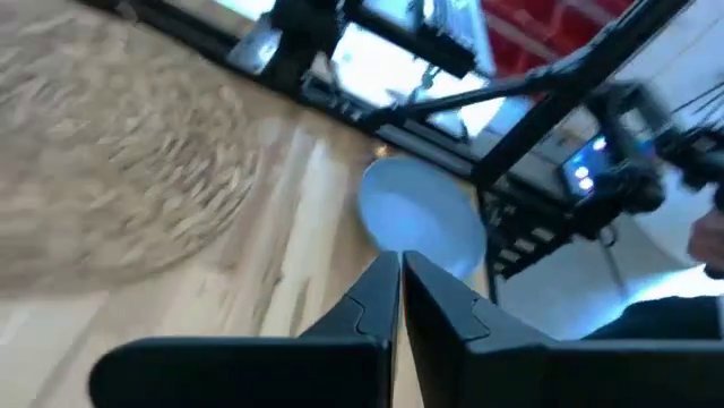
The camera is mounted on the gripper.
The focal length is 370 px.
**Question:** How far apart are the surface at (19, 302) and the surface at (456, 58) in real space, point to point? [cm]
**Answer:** About 80.5 cm

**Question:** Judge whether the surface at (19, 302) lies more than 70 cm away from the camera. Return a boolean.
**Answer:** False

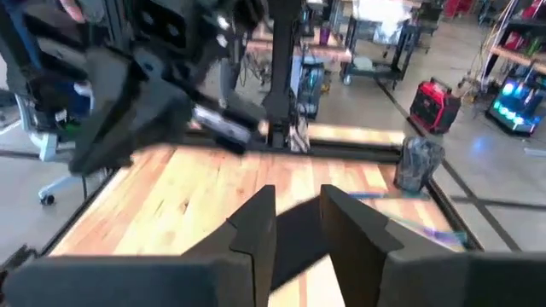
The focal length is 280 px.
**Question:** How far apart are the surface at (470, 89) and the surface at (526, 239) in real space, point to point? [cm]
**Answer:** About 276.9 cm

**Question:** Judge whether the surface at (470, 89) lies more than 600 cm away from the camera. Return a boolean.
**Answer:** False

